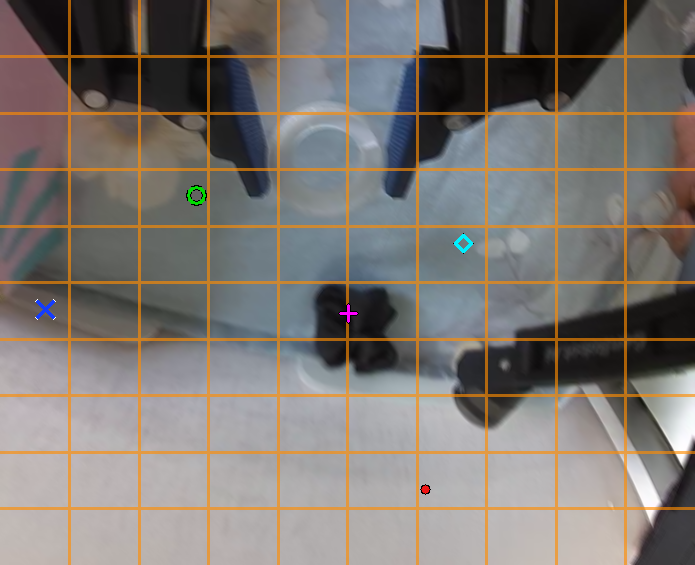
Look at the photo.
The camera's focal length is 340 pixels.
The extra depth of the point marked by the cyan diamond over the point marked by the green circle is three centimetres.
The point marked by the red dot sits eighteen centimetres from the camera.
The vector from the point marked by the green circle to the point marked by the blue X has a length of sixteen centimetres.
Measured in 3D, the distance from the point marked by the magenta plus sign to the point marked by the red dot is twelve centimetres.
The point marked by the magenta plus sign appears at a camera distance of twenty-one centimetres.
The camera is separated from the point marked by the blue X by eighteen centimetres.
